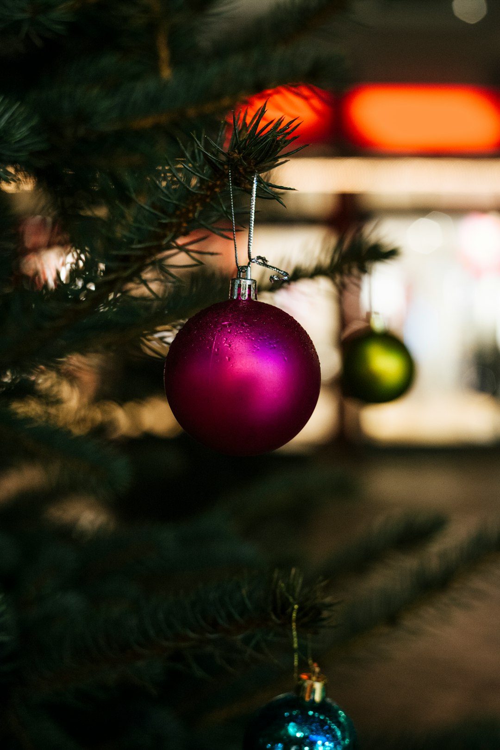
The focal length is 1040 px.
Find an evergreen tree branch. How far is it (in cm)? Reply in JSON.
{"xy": [175, 630], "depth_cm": 49.8}
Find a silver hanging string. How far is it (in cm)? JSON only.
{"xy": [251, 225], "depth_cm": 43.2}
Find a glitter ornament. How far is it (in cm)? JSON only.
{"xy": [242, 375], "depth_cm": 43.2}
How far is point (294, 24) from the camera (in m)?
0.63
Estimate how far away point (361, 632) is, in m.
0.61
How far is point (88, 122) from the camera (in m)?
0.54
